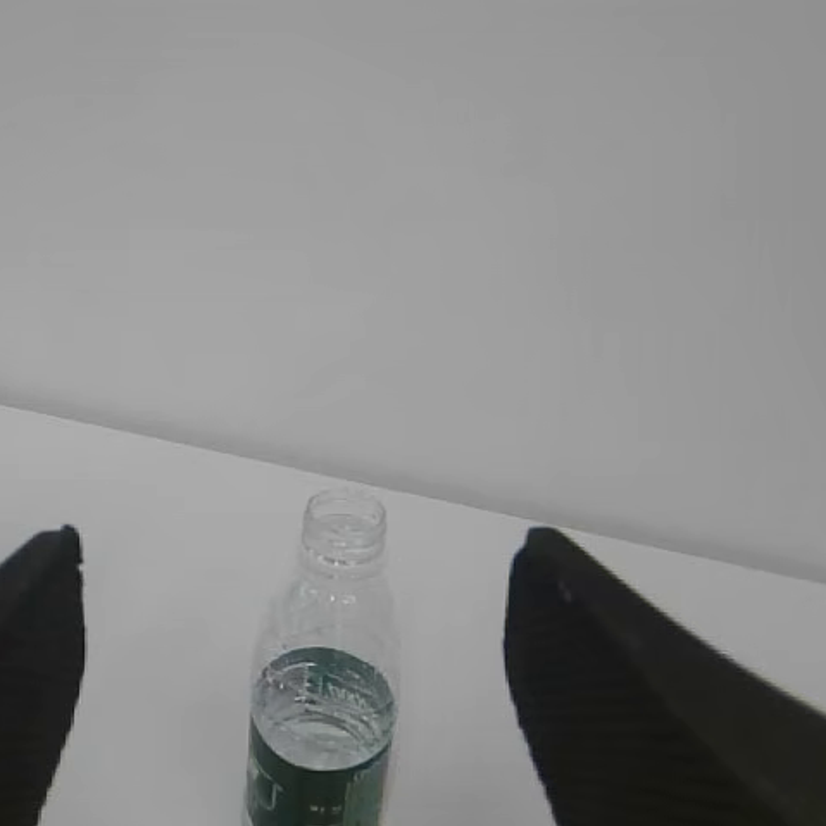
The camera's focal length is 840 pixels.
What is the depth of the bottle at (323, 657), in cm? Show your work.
Physical size ≈ 5.5 cm
Edges: (256, 655), (397, 661)
Apparent size = √((397 − 256)² + (661 − 655)²) = 141 px
Distance = focal length × physical size ÷ apparent size = 840 × 5.5 ÷ 141 = 32.8 cm
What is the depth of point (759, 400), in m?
0.535
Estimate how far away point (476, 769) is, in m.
0.412
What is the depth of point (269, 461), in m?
0.674
